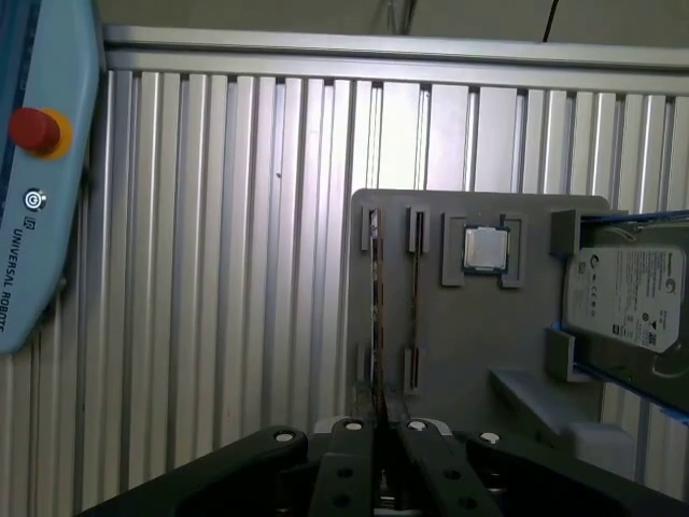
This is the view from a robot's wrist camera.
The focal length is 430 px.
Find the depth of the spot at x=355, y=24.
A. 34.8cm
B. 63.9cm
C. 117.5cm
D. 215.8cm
A
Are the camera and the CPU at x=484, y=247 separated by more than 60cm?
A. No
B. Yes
A
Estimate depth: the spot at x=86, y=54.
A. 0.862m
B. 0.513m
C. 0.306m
C
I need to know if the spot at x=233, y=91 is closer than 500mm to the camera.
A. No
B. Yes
B
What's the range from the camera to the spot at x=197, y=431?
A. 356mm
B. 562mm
A
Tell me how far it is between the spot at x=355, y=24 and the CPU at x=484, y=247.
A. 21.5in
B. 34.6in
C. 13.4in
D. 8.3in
D
